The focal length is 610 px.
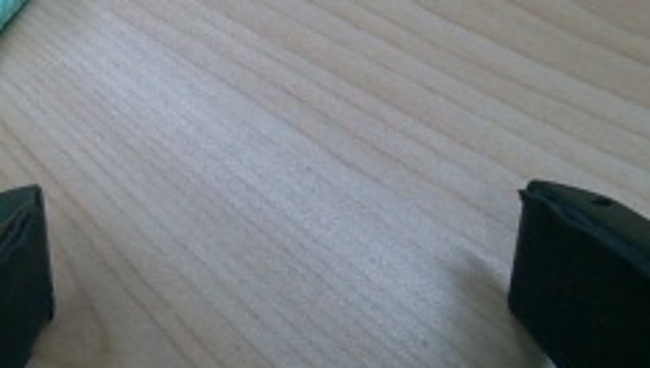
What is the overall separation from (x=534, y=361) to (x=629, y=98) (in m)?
0.061

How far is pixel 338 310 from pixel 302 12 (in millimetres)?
67

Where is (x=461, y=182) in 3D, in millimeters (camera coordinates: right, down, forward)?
(25, 0, 119)

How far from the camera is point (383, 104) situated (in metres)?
0.125

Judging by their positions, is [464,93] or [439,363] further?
[464,93]

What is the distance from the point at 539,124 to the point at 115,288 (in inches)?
3.45

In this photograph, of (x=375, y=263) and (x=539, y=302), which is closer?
(x=539, y=302)

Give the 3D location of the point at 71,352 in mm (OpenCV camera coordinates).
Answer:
(-41, 27, 94)

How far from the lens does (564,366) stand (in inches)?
3.30

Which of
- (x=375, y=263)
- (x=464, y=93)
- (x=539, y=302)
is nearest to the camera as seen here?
(x=539, y=302)

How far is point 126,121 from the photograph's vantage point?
0.378 feet

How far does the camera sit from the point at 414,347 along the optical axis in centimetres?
10.3

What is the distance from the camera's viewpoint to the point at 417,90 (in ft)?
0.419

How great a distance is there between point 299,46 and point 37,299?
0.075 metres

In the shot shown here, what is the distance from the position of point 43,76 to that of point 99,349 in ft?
0.192

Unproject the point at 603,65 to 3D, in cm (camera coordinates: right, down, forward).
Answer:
(5.8, -2.5, 13.7)

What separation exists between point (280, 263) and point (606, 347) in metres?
0.050

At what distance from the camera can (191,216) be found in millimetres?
108

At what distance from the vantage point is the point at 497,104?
129mm

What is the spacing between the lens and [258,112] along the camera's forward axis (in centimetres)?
12.0

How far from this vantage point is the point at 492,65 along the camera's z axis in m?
0.133

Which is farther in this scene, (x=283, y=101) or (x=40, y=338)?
(x=283, y=101)

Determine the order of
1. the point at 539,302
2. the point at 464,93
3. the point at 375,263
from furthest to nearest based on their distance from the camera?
the point at 464,93 > the point at 375,263 > the point at 539,302
